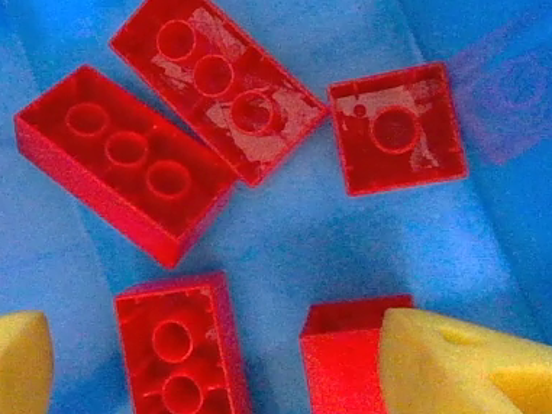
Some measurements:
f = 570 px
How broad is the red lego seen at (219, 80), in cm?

I'd estimate 3.1 centimeters.

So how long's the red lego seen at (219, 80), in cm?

close to 6.3 centimeters

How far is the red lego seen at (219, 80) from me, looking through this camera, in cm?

17.1 centimeters from the camera.

